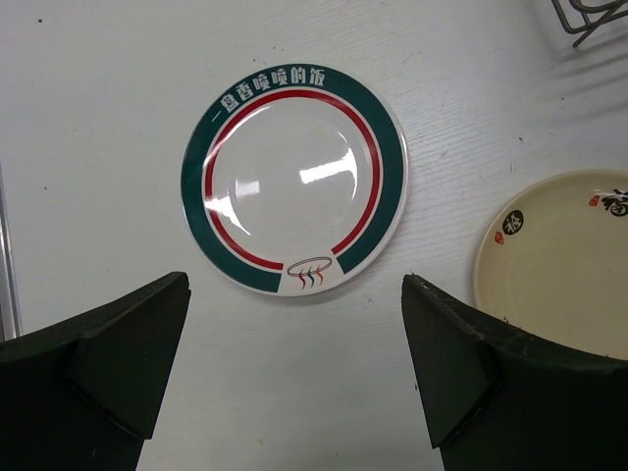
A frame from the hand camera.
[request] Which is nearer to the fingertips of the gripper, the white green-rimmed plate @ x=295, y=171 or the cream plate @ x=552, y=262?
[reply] white green-rimmed plate
